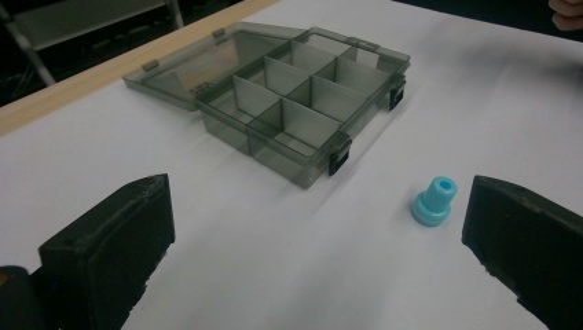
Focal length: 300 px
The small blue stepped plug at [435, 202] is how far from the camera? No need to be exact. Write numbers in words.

Twenty-two centimetres

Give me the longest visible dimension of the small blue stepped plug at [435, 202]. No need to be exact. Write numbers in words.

Four centimetres

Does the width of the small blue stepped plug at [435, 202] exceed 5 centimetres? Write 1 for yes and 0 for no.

0

